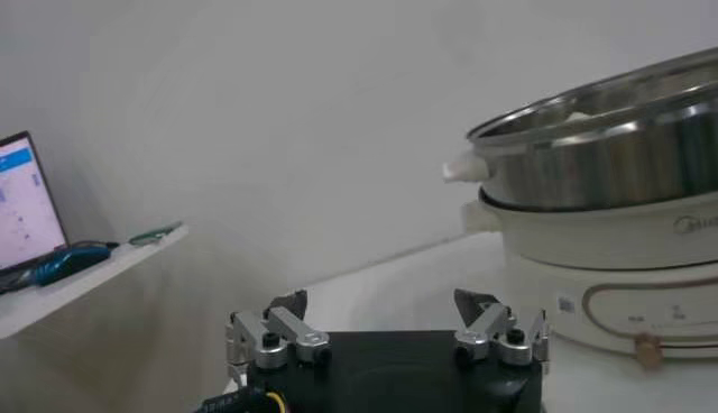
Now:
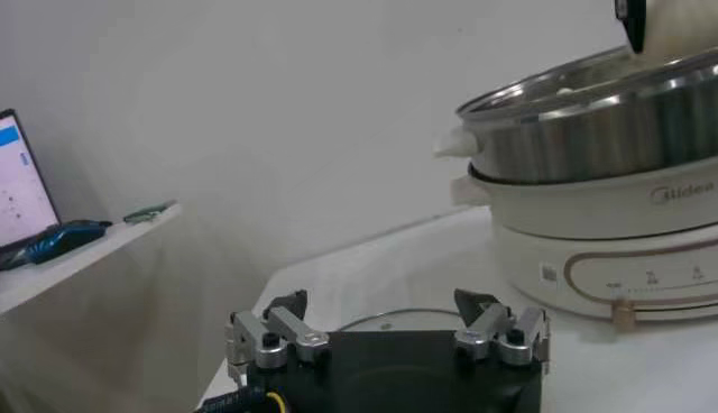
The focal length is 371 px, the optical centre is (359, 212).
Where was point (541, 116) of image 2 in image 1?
[554, 142]
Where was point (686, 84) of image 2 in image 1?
[706, 111]
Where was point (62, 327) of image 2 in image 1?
[64, 349]
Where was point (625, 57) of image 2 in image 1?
[642, 81]
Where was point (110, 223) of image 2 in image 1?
[117, 245]
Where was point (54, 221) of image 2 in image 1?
[62, 242]
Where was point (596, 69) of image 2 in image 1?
[610, 93]
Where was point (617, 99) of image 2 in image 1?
[634, 125]
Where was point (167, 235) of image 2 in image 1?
[173, 256]
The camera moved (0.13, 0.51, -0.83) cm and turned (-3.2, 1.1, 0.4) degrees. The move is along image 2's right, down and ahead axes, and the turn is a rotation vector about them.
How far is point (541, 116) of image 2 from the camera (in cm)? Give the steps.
In image 1: (554, 142)
Lens distortion: small
Without the rotation = (554, 142) rotated by (3.2, -1.1, -0.4) degrees = (547, 120)
Parallax in x = 547 - 541 = 6 px, too small to triangulate
Depth by eye ~ 29.7 cm
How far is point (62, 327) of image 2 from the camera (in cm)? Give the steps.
In image 1: (64, 349)
Lens distortion: small
Without the rotation = (64, 349) rotated by (3.2, -1.1, -0.4) degrees = (59, 330)
Parallax in x = 59 - 62 = -3 px, too small to triangulate
Depth by eye ~ 91.0 cm
